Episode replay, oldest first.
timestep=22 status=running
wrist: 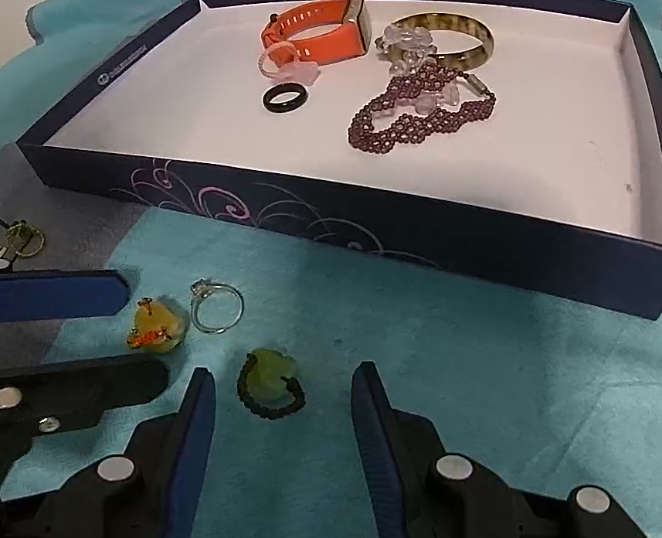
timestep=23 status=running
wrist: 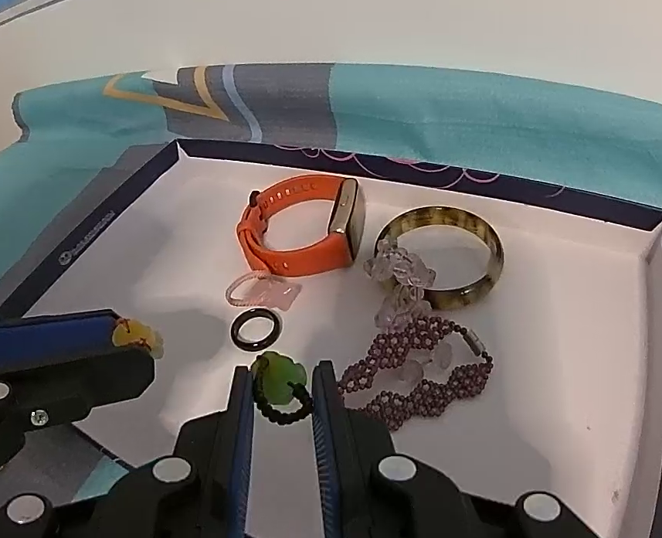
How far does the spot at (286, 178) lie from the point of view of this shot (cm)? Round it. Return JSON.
{"result_cm": 28}
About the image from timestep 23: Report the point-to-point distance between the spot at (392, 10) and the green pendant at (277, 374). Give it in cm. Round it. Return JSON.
{"result_cm": 25}
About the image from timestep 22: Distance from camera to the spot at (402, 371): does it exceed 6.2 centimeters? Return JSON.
{"result": true}
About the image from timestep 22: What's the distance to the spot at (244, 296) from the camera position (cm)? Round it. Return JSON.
{"result_cm": 16}
